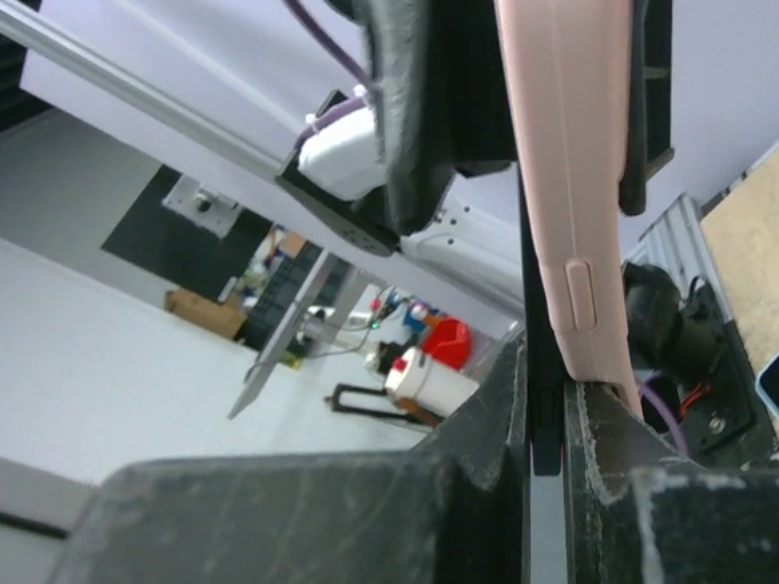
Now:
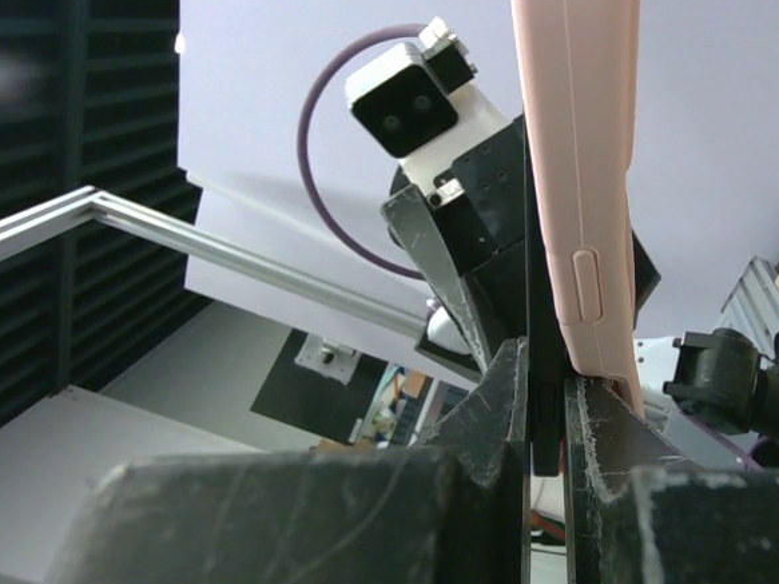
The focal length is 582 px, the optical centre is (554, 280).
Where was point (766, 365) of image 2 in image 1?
[681, 307]
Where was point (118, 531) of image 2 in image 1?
on the gripper
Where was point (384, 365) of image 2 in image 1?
[267, 225]
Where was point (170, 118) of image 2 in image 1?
out of view
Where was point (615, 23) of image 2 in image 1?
moved
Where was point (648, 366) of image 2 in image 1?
hidden
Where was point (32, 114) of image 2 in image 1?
out of view
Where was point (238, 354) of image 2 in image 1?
[86, 175]
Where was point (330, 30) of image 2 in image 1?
out of view
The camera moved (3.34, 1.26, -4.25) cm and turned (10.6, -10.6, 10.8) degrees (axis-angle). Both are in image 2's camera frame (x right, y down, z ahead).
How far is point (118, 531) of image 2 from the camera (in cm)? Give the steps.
Same point in image 1: it moves with the camera, so can't triangulate
Depth by eye ≈ 3.2 cm
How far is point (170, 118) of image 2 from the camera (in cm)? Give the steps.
Same point in image 1: out of view, so can't triangulate
Depth by eye ≈ 288.1 cm
